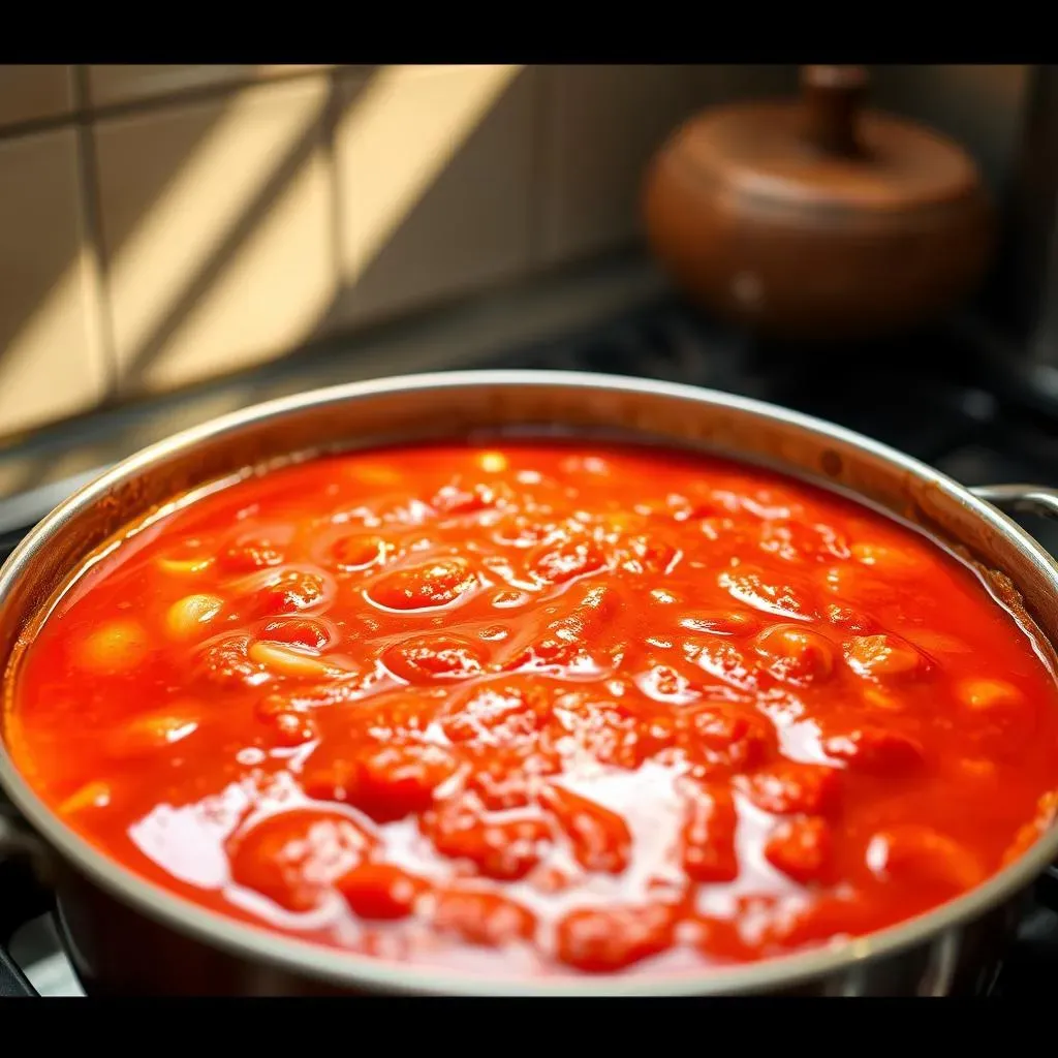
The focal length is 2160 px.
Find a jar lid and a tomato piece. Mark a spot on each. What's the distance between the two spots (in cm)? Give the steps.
Jar lid: pixel (826, 153), depth ≈ 95.4 cm
Tomato piece: pixel (382, 779), depth ≈ 61.2 cm
Gap in the image plane ≈ 29.3 cm
Depth gap = 95.4 − 61.2 = 34.2 cm
Distance = √(gap in the image plane² + depth gap²) = √(29.3² + 34.2²) = 45.0 cm
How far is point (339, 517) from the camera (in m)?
0.729
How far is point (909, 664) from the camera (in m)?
0.664
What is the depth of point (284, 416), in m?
0.743
